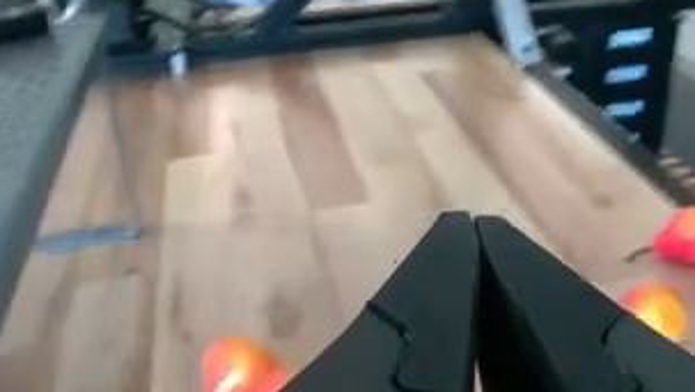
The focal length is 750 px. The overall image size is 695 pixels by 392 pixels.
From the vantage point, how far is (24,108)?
1.003 feet

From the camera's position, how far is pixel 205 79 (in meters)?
0.717

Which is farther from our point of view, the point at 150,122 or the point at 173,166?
the point at 150,122

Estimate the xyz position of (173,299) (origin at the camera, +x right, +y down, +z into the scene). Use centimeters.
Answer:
(-9.4, 5.5, 41.7)

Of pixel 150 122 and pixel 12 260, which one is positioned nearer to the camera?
pixel 12 260

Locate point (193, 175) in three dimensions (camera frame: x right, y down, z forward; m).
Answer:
(-0.109, -0.016, 0.544)

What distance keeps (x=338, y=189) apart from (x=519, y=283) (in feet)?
1.419

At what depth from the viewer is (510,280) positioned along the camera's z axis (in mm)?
83

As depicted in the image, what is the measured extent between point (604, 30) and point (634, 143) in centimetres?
32.0

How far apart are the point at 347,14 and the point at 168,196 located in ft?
1.205

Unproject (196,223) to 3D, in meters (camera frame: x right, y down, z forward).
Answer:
(-0.096, 0.017, 0.486)

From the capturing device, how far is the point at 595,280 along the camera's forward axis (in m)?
0.403

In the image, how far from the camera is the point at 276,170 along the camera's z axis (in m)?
0.543

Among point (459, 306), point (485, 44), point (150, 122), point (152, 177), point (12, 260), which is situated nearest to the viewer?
point (459, 306)

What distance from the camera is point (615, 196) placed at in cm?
47.9

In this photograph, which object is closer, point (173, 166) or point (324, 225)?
point (324, 225)

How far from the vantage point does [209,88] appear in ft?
2.289

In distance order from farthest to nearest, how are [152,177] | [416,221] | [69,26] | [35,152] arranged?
[152,177] → [416,221] → [69,26] → [35,152]

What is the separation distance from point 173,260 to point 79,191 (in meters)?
0.124

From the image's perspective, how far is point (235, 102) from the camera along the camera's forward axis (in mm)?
659

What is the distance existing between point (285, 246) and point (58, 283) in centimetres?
12.9

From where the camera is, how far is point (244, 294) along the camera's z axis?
1.367ft

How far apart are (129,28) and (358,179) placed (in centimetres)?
33.6
